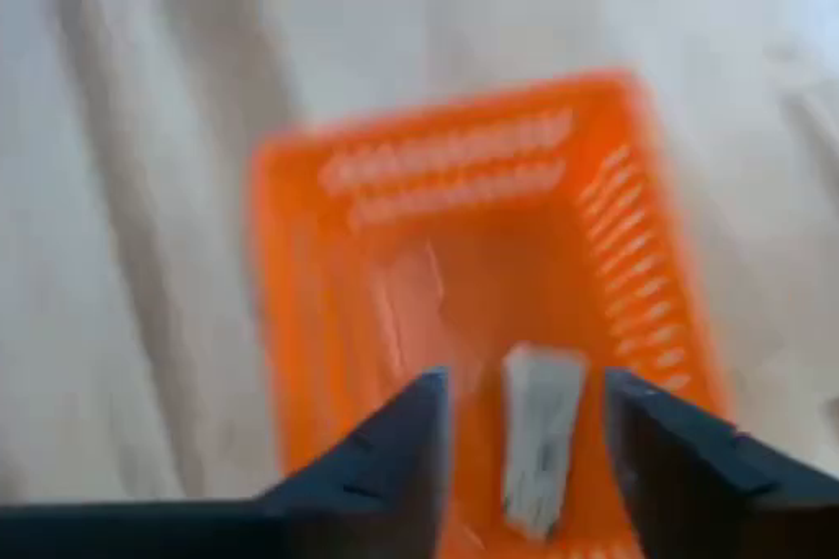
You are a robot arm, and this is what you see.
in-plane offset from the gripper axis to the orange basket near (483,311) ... left: 0.9 cm, down: 2.0 cm
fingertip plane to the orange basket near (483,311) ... 9.1 cm
